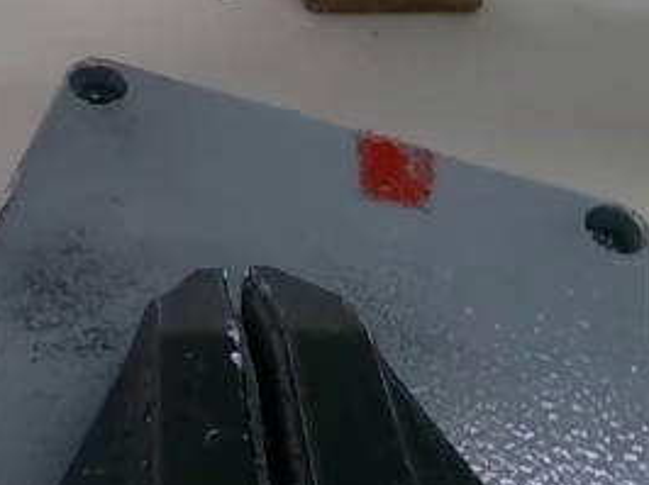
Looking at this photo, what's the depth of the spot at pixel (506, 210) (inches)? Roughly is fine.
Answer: 5in
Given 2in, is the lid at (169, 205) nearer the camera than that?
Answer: No
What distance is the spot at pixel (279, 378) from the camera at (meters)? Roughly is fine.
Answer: 0.08m
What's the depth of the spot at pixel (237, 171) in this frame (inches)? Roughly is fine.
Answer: 5in
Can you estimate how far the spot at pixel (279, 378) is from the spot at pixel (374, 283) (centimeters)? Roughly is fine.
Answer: 4cm
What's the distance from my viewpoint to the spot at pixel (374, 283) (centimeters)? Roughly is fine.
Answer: 12cm
